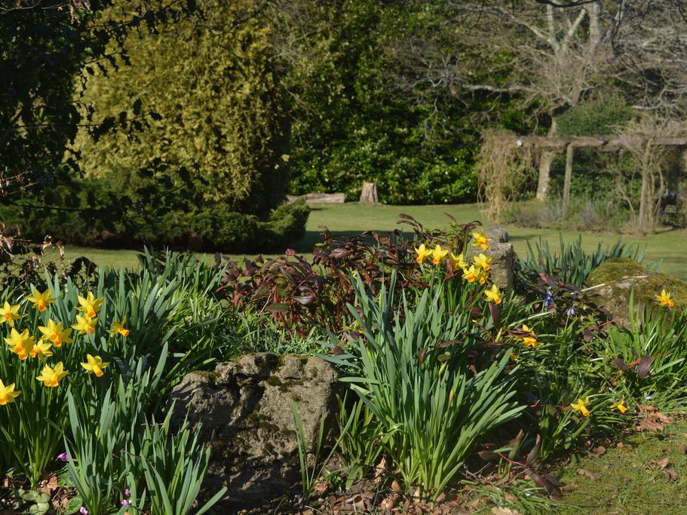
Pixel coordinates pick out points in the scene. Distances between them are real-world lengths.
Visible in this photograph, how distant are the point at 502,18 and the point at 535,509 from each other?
1774cm

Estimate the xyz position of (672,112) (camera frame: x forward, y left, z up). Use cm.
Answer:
(1891, -783, 345)

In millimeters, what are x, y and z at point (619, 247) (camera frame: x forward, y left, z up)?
(7047, -2453, 87)

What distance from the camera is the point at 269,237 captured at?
10.2 m

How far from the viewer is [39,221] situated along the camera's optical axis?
10.0 metres

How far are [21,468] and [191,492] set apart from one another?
94cm

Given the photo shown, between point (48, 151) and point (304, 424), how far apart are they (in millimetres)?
3296

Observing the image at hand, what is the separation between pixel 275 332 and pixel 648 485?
2.05m

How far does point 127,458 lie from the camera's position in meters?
2.81

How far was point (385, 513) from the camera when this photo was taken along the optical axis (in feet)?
10.9

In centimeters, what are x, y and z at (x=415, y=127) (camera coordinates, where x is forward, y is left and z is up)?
(1990, -183, 328)

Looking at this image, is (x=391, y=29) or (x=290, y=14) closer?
(x=290, y=14)

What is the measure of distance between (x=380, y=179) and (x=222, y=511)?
55.1ft

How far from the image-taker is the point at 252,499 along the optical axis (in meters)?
3.31

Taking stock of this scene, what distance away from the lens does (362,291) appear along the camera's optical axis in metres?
3.90

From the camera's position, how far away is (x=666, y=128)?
1518 centimetres

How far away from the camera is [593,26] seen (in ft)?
63.0

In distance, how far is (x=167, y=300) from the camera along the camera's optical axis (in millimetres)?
3814

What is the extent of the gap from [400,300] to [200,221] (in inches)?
222

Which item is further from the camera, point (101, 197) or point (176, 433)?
point (101, 197)

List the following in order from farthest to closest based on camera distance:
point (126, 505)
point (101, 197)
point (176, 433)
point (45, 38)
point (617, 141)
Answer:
point (617, 141) → point (101, 197) → point (45, 38) → point (176, 433) → point (126, 505)

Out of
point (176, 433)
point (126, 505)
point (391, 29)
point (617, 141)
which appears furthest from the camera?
point (391, 29)

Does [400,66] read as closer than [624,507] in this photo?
No
